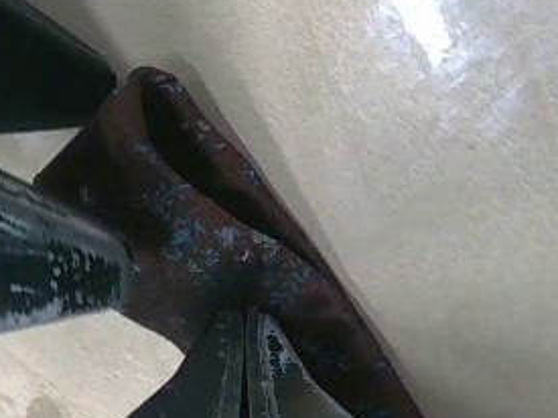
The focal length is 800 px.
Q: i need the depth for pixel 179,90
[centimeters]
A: Roughly 14.6 centimeters.
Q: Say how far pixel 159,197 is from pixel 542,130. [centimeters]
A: Roughly 6.2 centimeters.
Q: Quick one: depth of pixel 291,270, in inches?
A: Roughly 5.5 inches.
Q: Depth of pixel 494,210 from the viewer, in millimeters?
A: Roughly 128 millimeters.
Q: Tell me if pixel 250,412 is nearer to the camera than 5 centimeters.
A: No.
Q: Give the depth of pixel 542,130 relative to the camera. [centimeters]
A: Roughly 12.2 centimeters.
